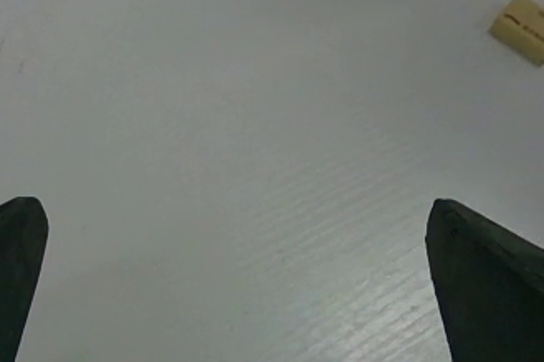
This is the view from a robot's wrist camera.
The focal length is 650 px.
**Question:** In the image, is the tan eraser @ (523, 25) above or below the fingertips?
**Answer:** above

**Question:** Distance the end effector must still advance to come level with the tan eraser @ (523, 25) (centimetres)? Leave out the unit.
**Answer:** 16.2

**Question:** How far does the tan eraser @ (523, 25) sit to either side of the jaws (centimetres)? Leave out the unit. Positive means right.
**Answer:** 13.6

